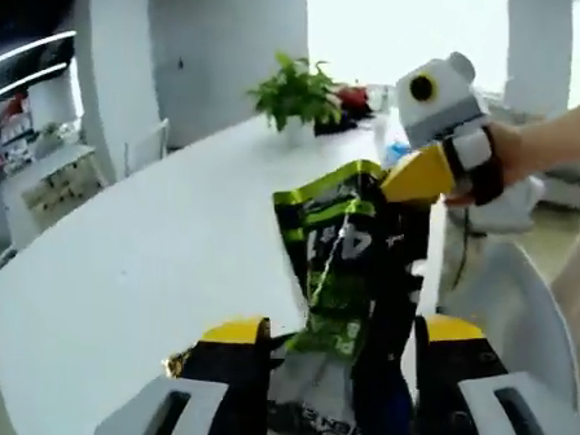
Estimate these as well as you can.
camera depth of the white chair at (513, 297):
236 mm
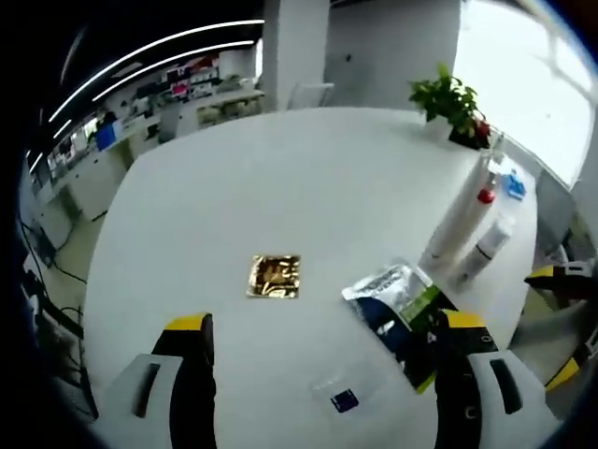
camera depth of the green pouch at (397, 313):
204 mm
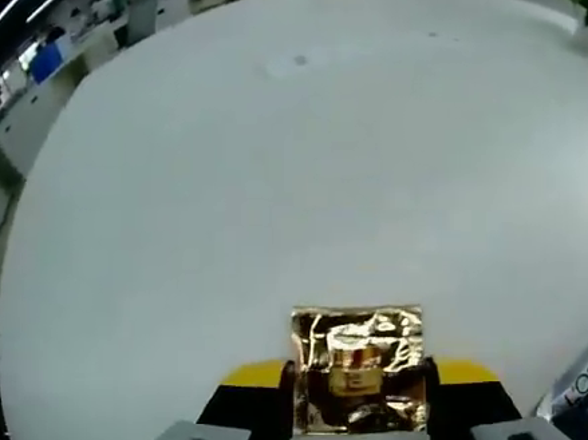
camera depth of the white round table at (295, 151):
195 mm
